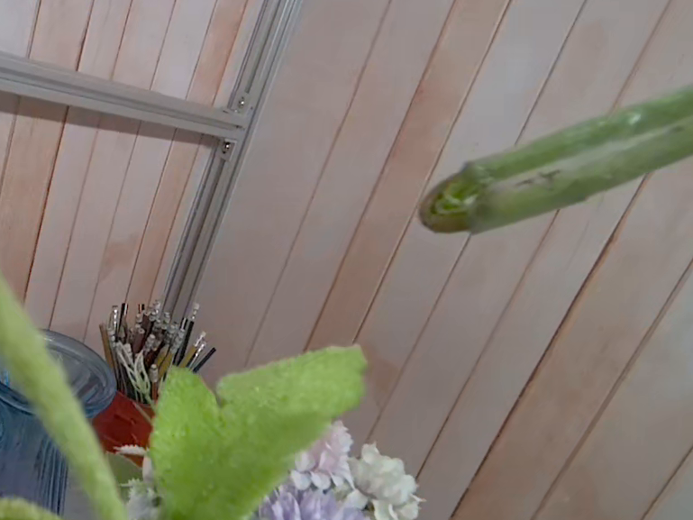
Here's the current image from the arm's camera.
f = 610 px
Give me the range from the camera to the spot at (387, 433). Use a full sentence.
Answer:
Seen from the camera, the spot at (387, 433) lies at a depth of 81.9 cm.
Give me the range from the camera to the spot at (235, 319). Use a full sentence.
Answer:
Seen from the camera, the spot at (235, 319) lies at a depth of 89.6 cm.
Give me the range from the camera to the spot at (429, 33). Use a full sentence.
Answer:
Seen from the camera, the spot at (429, 33) lies at a depth of 78.9 cm.
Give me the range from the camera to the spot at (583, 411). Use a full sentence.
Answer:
Seen from the camera, the spot at (583, 411) lies at a depth of 74.5 cm.
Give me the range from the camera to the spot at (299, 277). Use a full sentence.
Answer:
Seen from the camera, the spot at (299, 277) lies at a depth of 85.9 cm.
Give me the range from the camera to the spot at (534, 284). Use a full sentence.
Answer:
Seen from the camera, the spot at (534, 284) lies at a depth of 75.8 cm.
